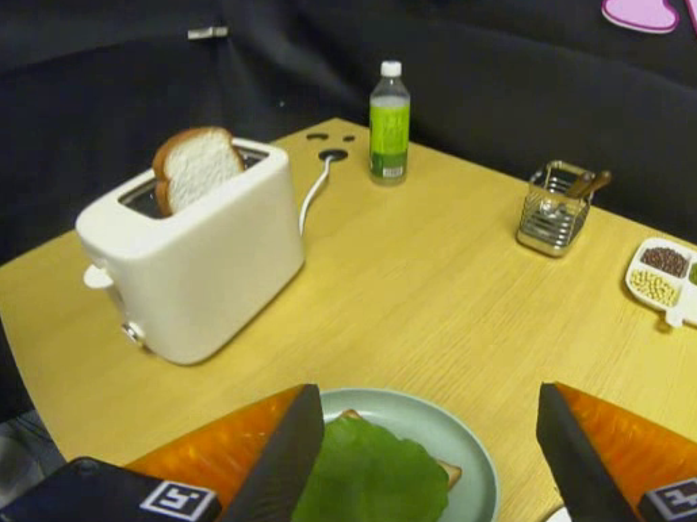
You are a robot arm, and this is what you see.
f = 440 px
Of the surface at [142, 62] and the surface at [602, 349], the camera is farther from the surface at [142, 62].
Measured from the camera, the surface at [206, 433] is 120 millimetres away.
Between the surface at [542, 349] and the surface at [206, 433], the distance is 378 millimetres.
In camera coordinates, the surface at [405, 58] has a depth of 735 millimetres.
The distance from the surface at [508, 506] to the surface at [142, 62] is 1090 millimetres.
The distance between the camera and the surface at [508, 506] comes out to 285 millimetres.
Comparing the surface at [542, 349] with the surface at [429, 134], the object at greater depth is the surface at [429, 134].
